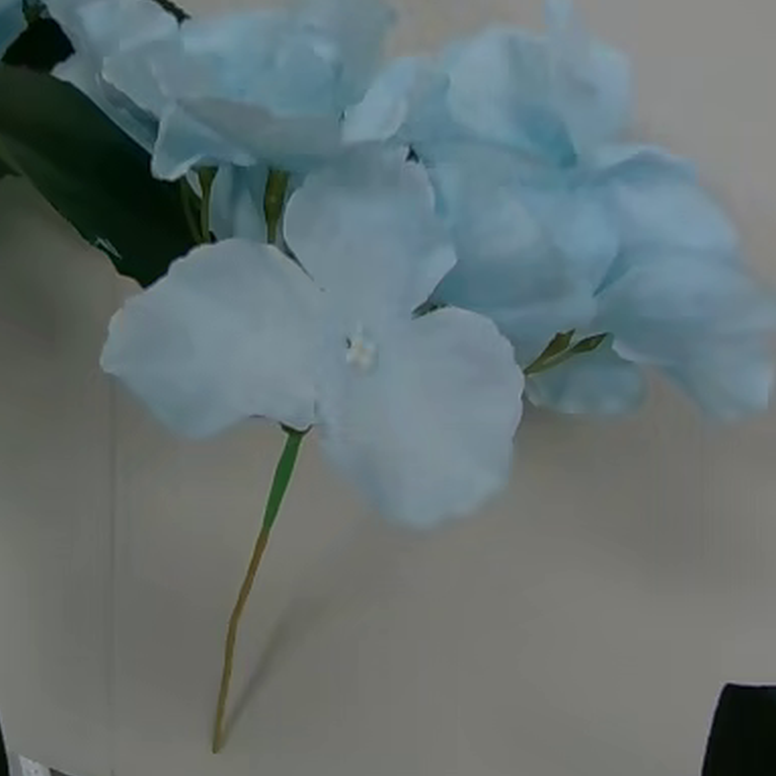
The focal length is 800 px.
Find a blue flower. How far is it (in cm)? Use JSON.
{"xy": [422, 422], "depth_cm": 11.3}
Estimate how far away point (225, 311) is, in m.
0.120
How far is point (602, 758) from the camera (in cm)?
25.3
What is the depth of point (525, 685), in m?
0.258
